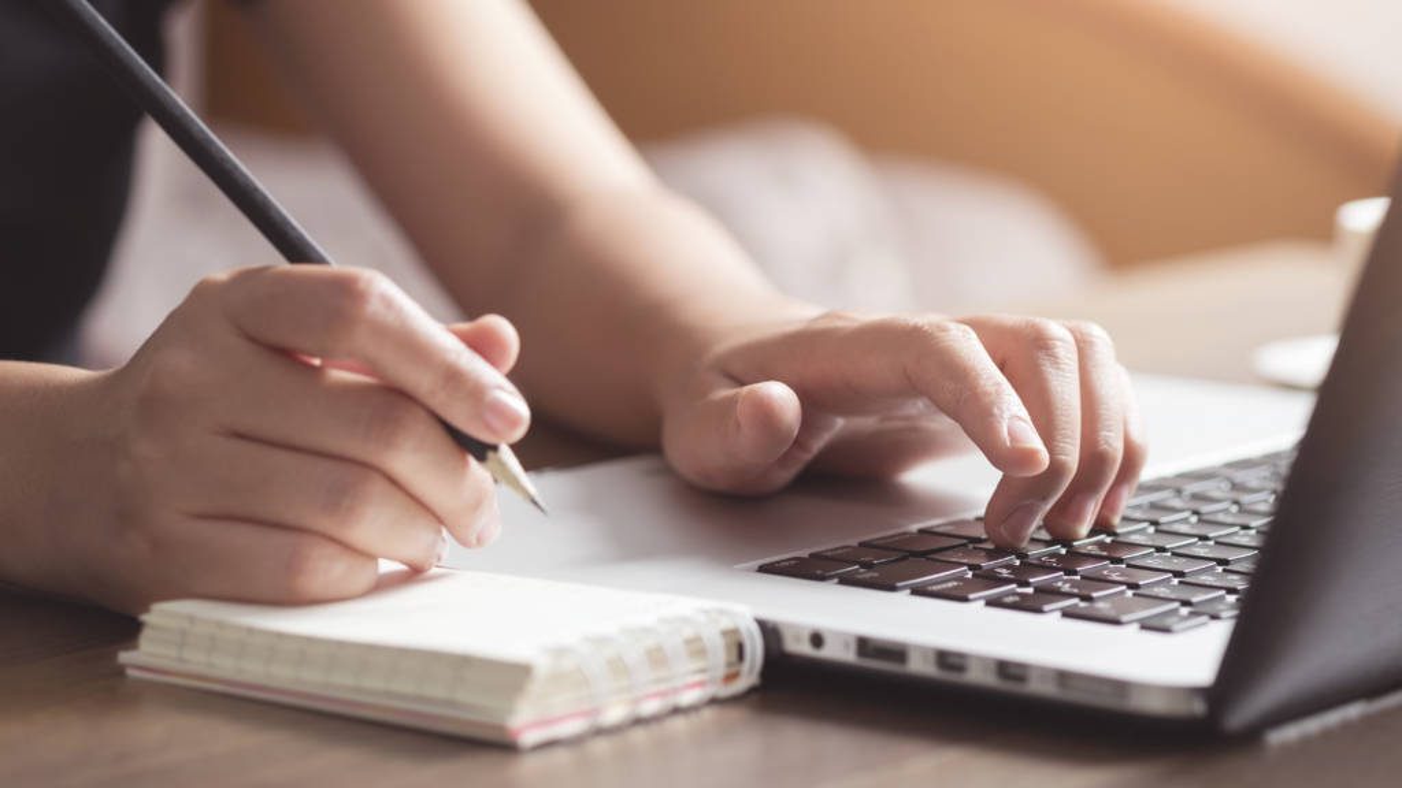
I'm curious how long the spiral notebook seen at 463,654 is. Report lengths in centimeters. 14.9 centimeters
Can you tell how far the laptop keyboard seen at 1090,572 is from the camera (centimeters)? 64.8 centimeters
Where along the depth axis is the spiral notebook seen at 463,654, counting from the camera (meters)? 0.567 meters
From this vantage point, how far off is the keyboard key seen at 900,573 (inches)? 25.5 inches
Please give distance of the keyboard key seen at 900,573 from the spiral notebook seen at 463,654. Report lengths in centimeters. 13.5 centimeters
